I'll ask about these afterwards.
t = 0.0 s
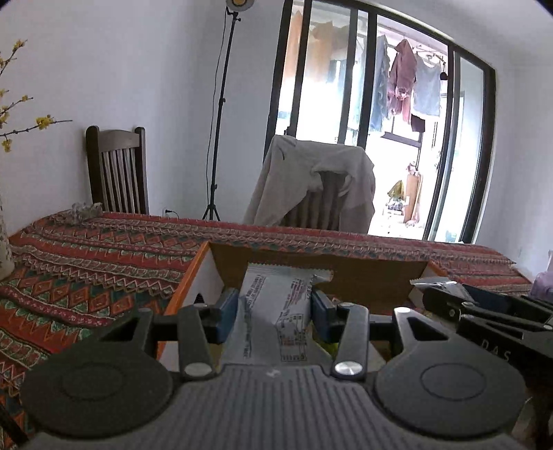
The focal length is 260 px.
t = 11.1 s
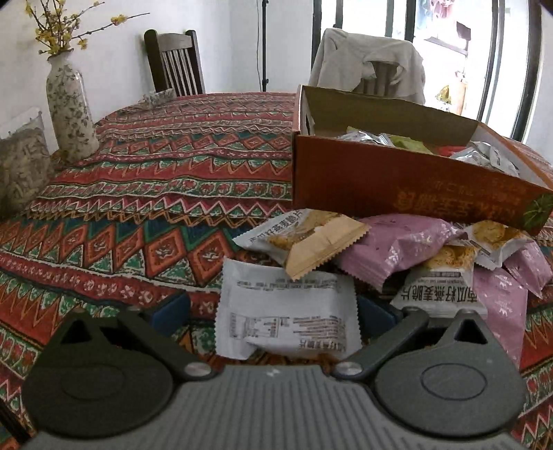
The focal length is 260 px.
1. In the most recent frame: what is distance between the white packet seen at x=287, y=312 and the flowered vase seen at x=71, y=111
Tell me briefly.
Just about 0.42 m.
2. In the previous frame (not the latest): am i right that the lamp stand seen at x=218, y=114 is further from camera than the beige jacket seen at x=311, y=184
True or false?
True.
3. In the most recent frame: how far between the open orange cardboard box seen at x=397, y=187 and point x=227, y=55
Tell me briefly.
Around 1.77 m, point to point.
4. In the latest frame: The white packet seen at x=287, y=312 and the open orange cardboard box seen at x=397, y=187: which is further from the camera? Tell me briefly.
Farther: the open orange cardboard box
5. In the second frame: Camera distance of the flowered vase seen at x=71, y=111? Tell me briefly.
Approximately 0.28 m.
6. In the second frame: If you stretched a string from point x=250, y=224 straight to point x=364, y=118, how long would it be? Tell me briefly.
Roughly 0.28 m.
